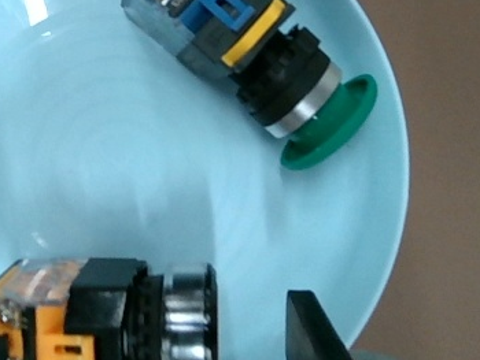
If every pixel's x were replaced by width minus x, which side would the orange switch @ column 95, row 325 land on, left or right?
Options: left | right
right
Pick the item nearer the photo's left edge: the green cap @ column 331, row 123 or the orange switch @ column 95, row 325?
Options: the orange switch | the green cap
the orange switch
